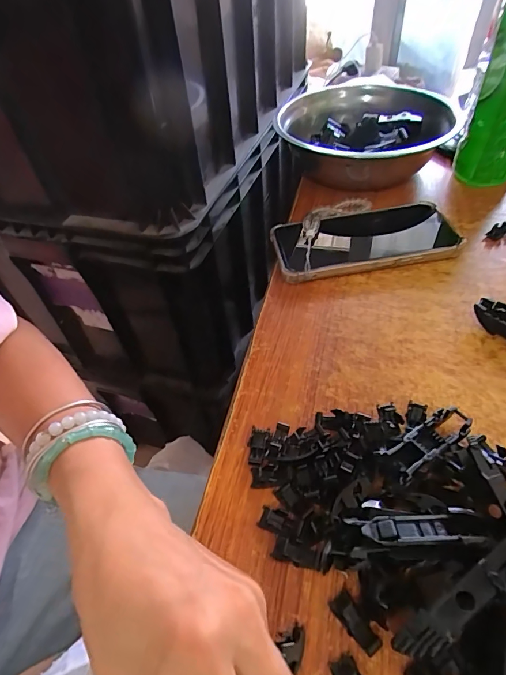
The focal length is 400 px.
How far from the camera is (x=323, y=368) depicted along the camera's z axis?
11.64 inches

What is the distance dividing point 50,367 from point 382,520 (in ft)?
0.753

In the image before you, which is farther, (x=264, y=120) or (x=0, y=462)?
(x=264, y=120)

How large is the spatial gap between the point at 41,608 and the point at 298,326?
309 millimetres

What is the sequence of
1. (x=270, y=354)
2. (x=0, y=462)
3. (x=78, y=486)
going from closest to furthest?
(x=78, y=486) < (x=270, y=354) < (x=0, y=462)

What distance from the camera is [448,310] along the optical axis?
0.323 metres

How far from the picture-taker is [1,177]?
1.385 feet

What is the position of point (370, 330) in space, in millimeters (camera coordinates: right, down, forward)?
(93, -6, 317)

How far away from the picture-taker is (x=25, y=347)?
0.281m

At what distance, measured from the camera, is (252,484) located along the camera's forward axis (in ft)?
0.790

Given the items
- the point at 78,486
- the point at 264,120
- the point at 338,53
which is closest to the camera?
the point at 78,486

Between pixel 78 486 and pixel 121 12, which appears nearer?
pixel 78 486

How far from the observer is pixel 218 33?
39.0 centimetres

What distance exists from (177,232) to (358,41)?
869 mm

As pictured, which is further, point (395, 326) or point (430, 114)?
point (430, 114)

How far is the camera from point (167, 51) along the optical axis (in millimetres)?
319

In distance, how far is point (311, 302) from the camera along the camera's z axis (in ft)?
1.130

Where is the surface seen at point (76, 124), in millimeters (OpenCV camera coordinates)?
(-151, -182, 341)

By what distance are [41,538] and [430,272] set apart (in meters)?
0.407

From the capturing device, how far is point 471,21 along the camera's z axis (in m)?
1.078

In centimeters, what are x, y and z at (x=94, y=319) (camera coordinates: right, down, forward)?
(-23.8, -2.6, 59.9)

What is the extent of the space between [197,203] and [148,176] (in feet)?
0.224

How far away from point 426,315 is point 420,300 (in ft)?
0.061
